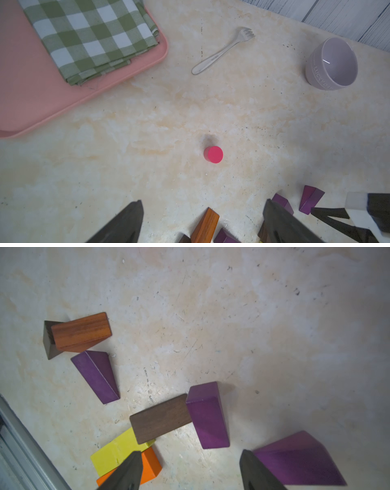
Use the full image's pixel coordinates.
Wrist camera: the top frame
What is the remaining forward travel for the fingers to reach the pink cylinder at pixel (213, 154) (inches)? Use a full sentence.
In the pointing direction, the distance still to close between the jaws and the pink cylinder at pixel (213, 154) is 5.5 in.
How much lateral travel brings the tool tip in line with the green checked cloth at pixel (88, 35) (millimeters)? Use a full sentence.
The sideways correction needed to align the end effector with the green checked cloth at pixel (88, 35) is 189 mm left.
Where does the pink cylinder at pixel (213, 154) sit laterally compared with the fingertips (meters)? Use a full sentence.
Measured left/right from the fingertips, the pink cylinder at pixel (213, 154) sits 0.025 m right.
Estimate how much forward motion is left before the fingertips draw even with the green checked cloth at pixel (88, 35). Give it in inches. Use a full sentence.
The approach-axis offset between the TCP and the green checked cloth at pixel (88, 35) is 8.4 in.
